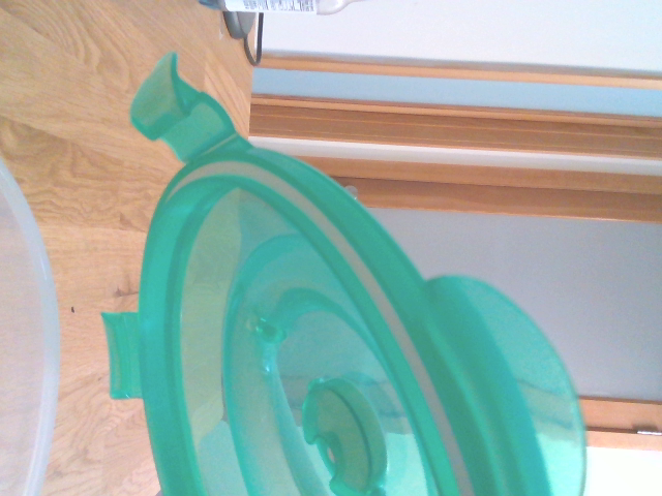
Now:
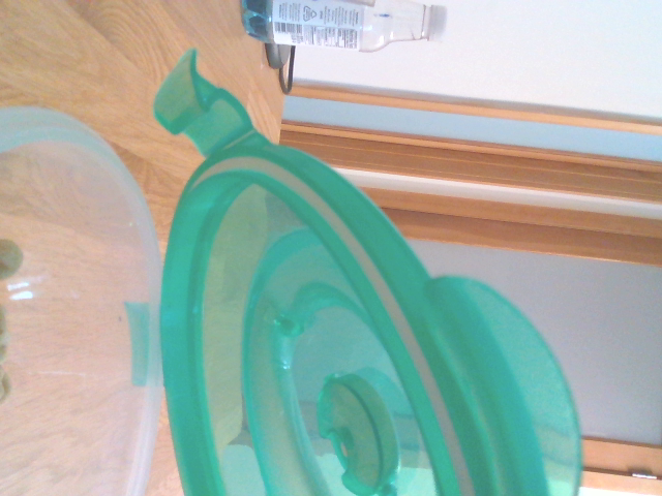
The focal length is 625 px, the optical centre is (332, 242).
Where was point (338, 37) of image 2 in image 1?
[293, 1]
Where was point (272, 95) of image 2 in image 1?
[237, 67]
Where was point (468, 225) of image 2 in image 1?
[462, 192]
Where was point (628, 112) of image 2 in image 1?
[616, 65]
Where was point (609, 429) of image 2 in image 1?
[613, 389]
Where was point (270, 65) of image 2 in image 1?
[231, 35]
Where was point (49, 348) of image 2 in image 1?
out of view
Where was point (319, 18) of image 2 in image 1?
out of view
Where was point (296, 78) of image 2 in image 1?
[267, 49]
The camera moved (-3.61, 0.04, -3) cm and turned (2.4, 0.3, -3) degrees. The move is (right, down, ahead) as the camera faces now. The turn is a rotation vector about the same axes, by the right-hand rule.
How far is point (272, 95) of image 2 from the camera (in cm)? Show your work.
In image 1: (237, 67)
Lens distortion: small
Without the rotation = (237, 67) rotated by (-2.4, -0.3, 3) degrees = (243, 90)
Parallax in x = 243 − 272 = -29 px
Pixels from centre = 243 − 332 = -89 px
Depth = (focal length × move right − pixels from centre × move ahead) / parallax = (625 × (-3.61) − (-89) × (-3)) / (-29) = (-2256.25 − 267) / (-29) = -2523.25 / (-29) = 87.0 cm
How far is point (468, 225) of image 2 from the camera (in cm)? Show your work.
In image 1: (462, 192)
Lens distortion: small
Without the rotation = (462, 192) rotated by (-2.4, -0.3, 3) degrees = (460, 225)
Parallax in x = 460 − 468 = -8 px, too small to triangulate
Depth ≈ 245.3 cm
